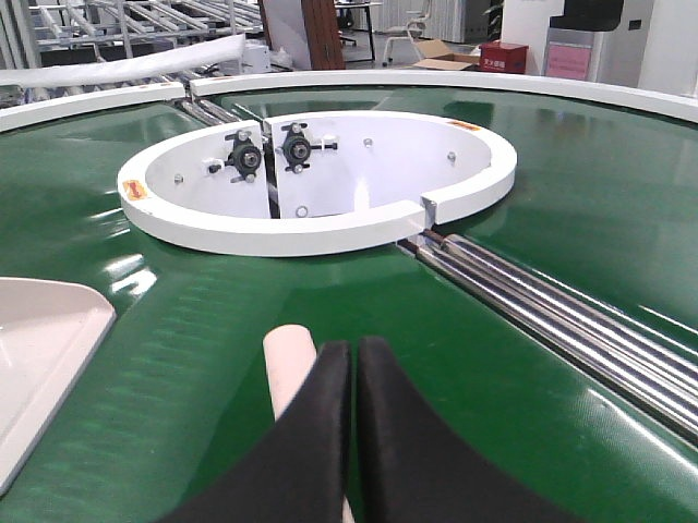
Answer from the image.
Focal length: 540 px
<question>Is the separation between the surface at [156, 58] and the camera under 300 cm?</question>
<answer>Yes.</answer>
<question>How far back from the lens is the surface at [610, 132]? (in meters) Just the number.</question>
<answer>1.106</answer>
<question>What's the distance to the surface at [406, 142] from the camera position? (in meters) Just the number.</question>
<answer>1.103</answer>
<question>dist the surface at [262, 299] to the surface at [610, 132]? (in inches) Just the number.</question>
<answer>34.4</answer>
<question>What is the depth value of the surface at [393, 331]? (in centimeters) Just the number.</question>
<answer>51.5</answer>
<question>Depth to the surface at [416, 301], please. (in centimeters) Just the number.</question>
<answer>55.9</answer>
